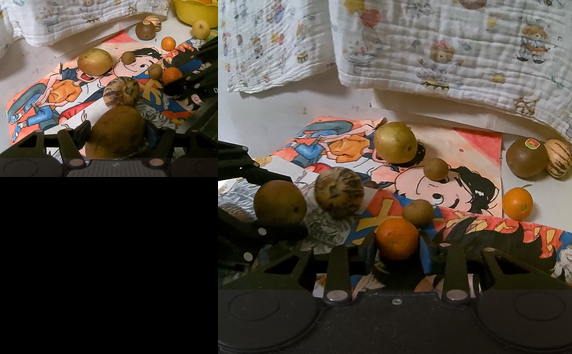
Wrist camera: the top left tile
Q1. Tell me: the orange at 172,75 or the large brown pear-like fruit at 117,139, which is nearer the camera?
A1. That would be the large brown pear-like fruit.

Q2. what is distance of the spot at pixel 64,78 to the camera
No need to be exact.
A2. 30 centimetres, roughly.

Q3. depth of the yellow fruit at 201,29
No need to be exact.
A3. Roughly 26 centimetres.

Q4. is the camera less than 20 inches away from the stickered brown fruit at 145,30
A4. yep

